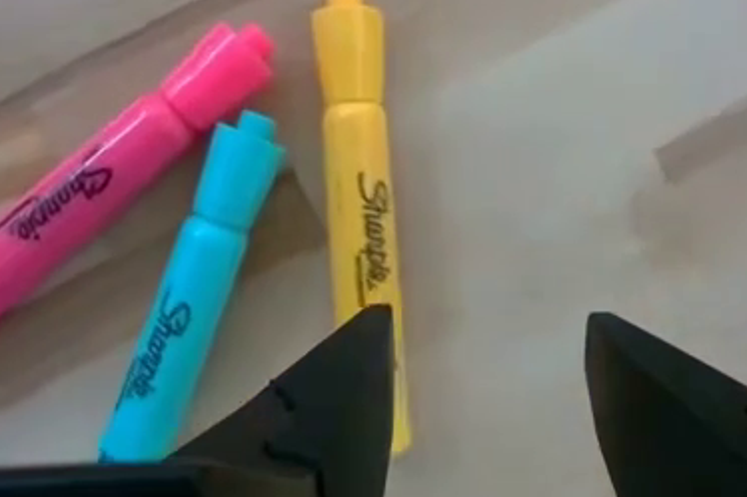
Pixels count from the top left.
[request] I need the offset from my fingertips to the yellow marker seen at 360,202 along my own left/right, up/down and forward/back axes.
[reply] 0.030 m left; 0.007 m up; 0.056 m forward
